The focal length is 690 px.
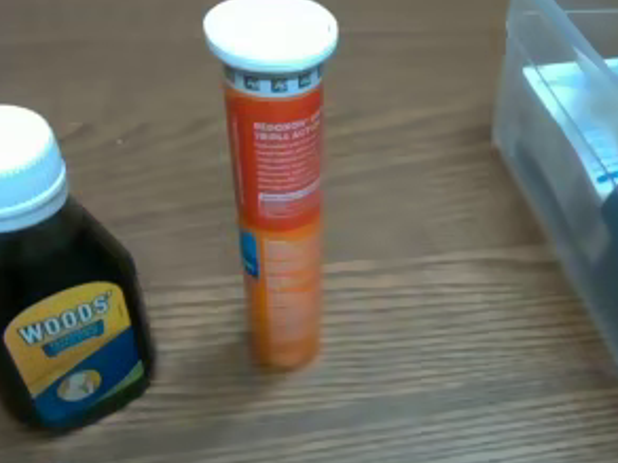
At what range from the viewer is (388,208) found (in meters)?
0.33

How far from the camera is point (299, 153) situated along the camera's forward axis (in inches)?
7.63

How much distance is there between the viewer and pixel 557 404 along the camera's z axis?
0.823ft

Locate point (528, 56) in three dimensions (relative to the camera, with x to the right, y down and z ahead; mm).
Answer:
(100, -81, 307)

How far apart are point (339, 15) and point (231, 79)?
315 mm

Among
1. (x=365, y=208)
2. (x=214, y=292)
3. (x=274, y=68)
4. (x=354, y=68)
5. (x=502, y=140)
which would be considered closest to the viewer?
(x=274, y=68)

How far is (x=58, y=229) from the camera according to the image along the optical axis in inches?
7.89

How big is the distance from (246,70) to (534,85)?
179mm

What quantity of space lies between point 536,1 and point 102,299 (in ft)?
0.69

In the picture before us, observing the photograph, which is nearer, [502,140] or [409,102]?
[502,140]

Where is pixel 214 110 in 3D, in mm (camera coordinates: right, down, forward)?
(-49, -65, 391)

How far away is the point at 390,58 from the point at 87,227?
10.78 inches

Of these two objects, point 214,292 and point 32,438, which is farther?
point 214,292

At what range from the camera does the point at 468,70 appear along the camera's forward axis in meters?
0.43

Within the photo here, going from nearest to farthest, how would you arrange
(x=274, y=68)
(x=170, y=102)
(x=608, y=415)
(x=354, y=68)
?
(x=274, y=68) < (x=608, y=415) < (x=170, y=102) < (x=354, y=68)

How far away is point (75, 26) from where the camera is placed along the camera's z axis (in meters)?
0.46

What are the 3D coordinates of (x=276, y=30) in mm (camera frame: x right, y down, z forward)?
(-7, -50, 180)

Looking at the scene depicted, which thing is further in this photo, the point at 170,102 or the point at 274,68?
the point at 170,102

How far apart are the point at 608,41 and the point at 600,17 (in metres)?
0.02

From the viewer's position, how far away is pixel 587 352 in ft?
0.88

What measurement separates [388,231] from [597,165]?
0.10 metres

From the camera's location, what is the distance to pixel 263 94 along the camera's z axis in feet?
0.59

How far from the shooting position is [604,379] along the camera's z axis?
259mm
